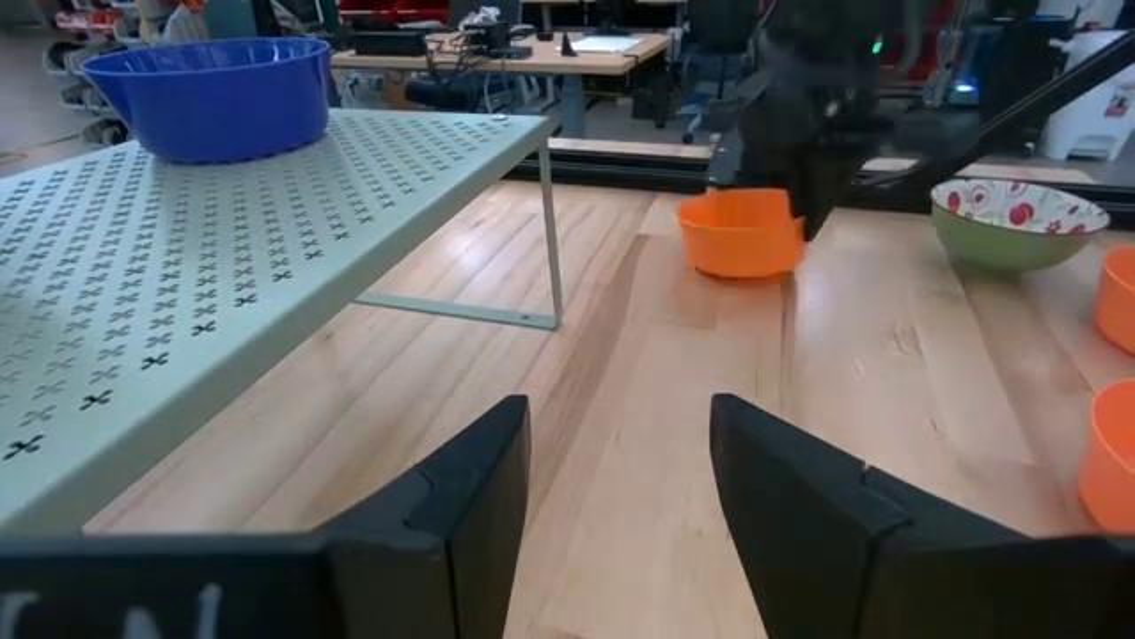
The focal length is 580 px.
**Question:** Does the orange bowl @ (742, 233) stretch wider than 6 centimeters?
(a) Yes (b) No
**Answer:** (a) Yes

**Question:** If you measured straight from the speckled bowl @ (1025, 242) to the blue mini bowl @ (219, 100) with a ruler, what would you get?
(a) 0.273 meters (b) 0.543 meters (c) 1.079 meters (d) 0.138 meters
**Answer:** (b) 0.543 meters

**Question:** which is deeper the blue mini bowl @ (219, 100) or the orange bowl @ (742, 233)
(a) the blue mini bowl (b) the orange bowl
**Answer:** (b) the orange bowl

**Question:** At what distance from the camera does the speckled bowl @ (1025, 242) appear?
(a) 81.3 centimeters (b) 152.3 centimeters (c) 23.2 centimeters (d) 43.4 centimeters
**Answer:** (d) 43.4 centimeters

